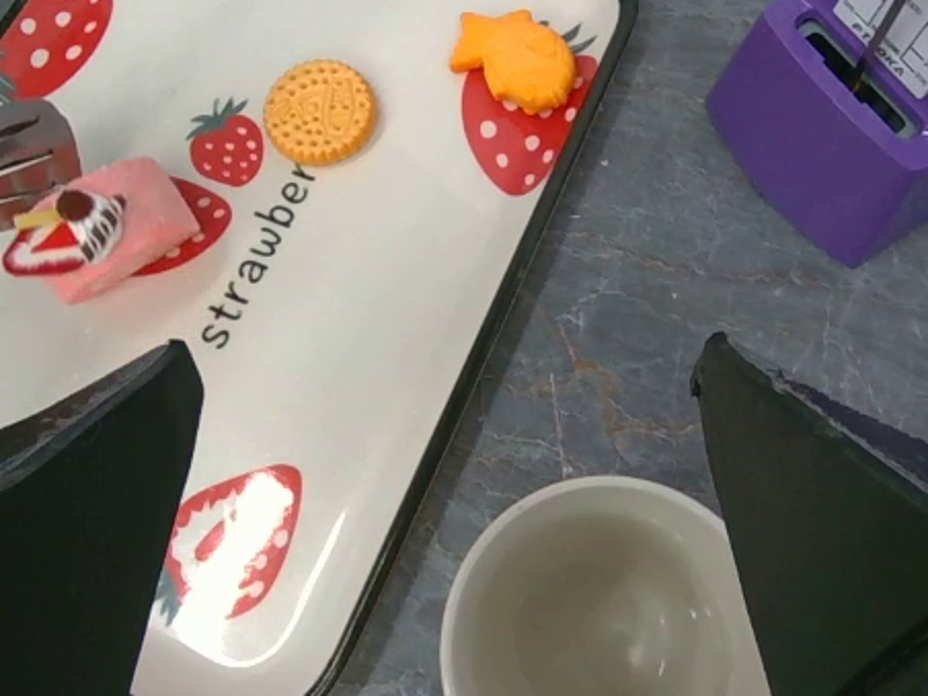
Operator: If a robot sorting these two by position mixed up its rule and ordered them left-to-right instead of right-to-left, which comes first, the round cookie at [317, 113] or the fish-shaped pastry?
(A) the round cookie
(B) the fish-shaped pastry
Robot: (A)
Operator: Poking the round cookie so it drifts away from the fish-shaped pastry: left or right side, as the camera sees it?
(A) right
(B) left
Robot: (A)
